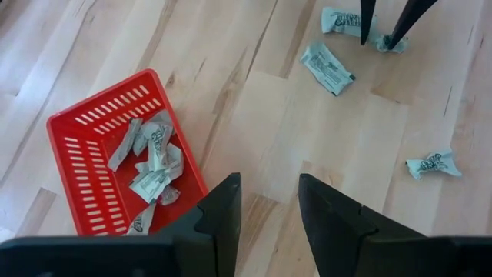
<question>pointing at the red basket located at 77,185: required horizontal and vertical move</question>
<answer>left 16.5 centimetres; down 5.8 centimetres</answer>
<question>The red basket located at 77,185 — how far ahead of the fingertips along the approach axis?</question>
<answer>about 9.9 centimetres</answer>
